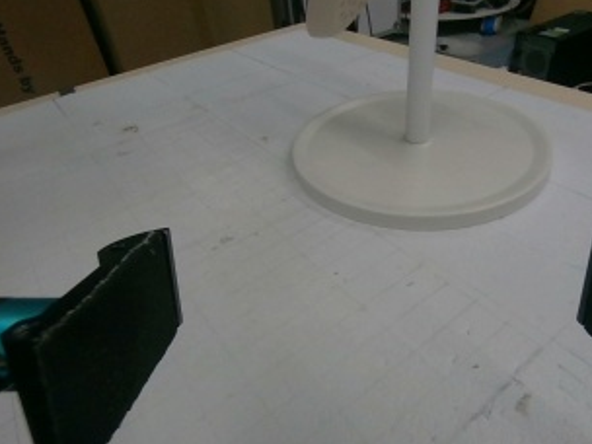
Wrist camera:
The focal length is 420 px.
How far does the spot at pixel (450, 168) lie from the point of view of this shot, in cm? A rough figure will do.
30 cm
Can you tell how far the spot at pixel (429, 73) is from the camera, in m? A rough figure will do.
0.31 m
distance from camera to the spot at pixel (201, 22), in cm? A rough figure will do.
158 cm
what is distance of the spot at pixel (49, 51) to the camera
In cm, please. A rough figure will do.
144 cm
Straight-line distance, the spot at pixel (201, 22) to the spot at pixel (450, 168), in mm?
1525 mm
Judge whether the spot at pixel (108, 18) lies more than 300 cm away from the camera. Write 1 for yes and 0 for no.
0
